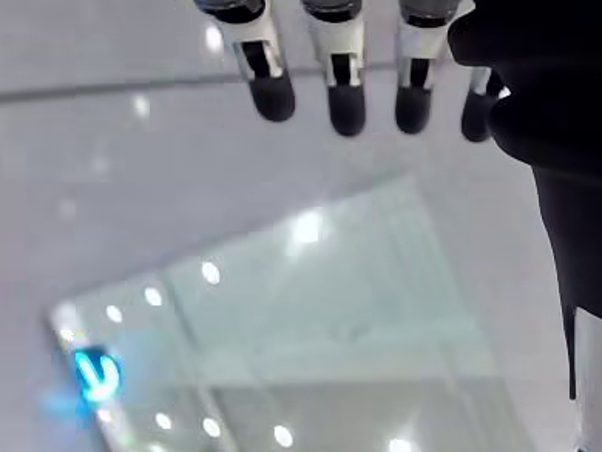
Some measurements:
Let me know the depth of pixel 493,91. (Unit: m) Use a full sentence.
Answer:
The estimated depth of pixel 493,91 from the camera is 0.146m.
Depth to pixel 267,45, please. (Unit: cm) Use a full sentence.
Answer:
From where the picture was taken, pixel 267,45 is about 14.4cm away.
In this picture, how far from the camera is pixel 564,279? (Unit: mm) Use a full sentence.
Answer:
The depth of pixel 564,279 is 74mm.
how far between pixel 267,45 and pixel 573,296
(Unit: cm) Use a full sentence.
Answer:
A straight line from pixel 267,45 to pixel 573,296 would be 11.2cm long.
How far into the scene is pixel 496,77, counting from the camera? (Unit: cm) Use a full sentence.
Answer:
Measured from the camera, pixel 496,77 is 13.6cm away.
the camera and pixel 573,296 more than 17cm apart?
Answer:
No.
